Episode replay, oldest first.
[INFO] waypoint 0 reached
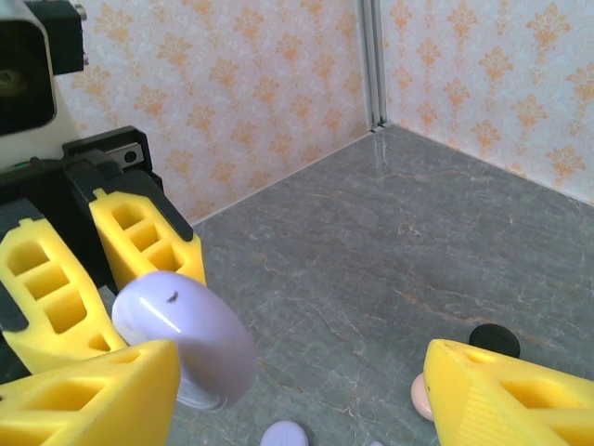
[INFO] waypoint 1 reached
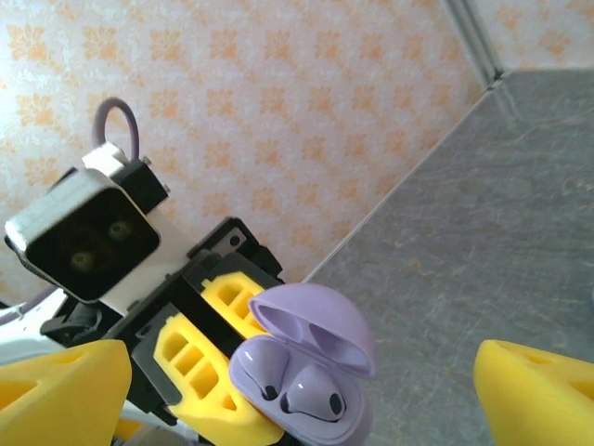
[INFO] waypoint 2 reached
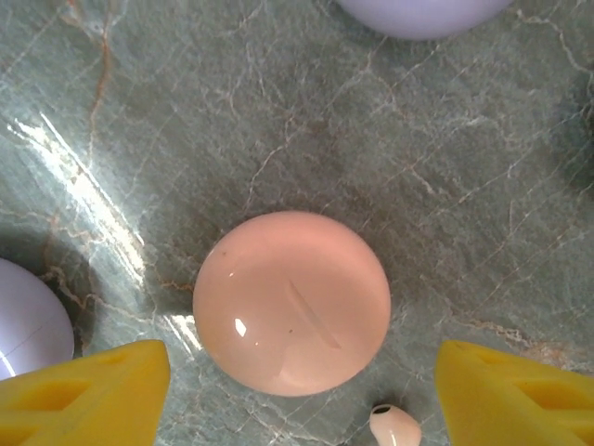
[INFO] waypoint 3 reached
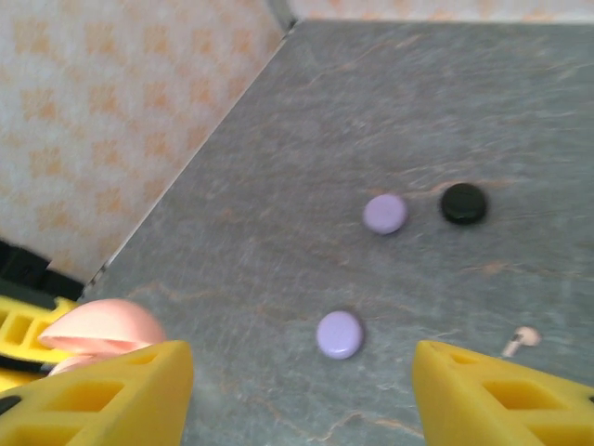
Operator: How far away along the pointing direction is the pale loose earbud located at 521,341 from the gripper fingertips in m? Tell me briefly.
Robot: Close to 0.170 metres.
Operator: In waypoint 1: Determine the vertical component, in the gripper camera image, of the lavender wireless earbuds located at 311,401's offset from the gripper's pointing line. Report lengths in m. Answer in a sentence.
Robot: Move 0.017 metres down.
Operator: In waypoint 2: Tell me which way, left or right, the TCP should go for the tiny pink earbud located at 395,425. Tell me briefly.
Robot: Right!
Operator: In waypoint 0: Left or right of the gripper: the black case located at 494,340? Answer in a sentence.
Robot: It's right for the black case located at 494,340.
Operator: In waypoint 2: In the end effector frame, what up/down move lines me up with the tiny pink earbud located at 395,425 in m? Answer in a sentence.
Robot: I'd say 0.032 metres down.
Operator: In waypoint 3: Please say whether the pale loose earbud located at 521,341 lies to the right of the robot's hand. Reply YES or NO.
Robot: YES
